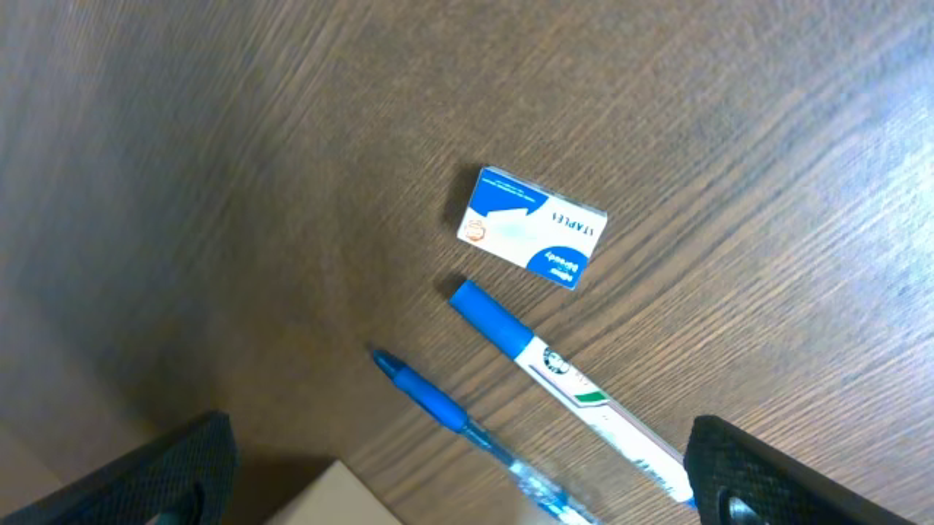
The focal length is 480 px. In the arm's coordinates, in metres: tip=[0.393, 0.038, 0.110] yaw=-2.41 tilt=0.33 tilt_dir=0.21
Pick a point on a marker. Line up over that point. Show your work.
Marker: at (594, 407)
Going straight down, the gripper lands at: (542, 273)
Gap right in the image ≈ 0.026 m
Gap up in the image ≈ -0.054 m
Image right, in the arm's axes = (cos(yaw), sin(yaw)) = (cos(-2.41), sin(-2.41)) = (-0.744, -0.668)
Image up, in the arm's axes = (-sin(yaw), cos(yaw)) = (0.668, -0.744)
Move = gap right × image right + gap up × image up = 0.026 × (-0.744, -0.668) + (-0.054) × (0.668, -0.744) = (-0.055, 0.023) m
Target = tip + move = (0.393, 0.038) + (-0.055, 0.023) = (0.338, 0.061) m
Distance to move = √((-0.055)² + 0.023²) = 0.060 m
Lined up to begin with (within 0.02 m)? 0.060 ≥ 0.02, so no
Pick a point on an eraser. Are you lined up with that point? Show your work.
Eraser: at (536, 228)
Going straight down, the gripper lands at: (542, 273)
Gap right in the image ≈ -0.001 m
Gap up in the image ≈ 0.023 m
Image right, in the arm's axes = (cos(yaw), sin(yaw)) = (cos(-2.41), sin(-2.41)) = (-0.744, -0.668)
Image up, in the arm's axes = (-sin(yaw), cos(yaw)) = (0.668, -0.744)
Move = gap right × image right + gap up × image up = -0.001 × (-0.744, -0.668) + 0.023 × (0.668, -0.744) = (0.016, -0.016) m
Target = tip + move = (0.393, 0.038) + (0.016, -0.016) = (0.409, 0.022) m
Distance to move = √(0.016² + (-0.016)²) = 0.023 m
Lined up (within 0.02 m)? 0.023 ≥ 0.02, so no
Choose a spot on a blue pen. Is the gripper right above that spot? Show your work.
Blue pen: at (543, 490)
Going straight down, the gripper lands at: (542, 273)
Gap right in the image ≈ 0.006 m
Gap up in the image ≈ -0.107 m
Image right, in the arm's axes = (cos(yaw), sin(yaw)) = (cos(-2.41), sin(-2.41)) = (-0.744, -0.668)
Image up, in the arm's axes = (-sin(yaw), cos(yaw)) = (0.668, -0.744)
Move = gap right × image right + gap up × image up = 0.006 × (-0.744, -0.668) + (-0.107) × (0.668, -0.744) = (-0.076, 0.076) m
Target = tip + move = (0.393, 0.038) + (-0.076, 0.076) = (0.317, 0.114) m
Distance to move = √((-0.076)² + 0.076²) = 0.107 m
Lined up (within 0.02 m)? 0.107 ≥ 0.02, so no
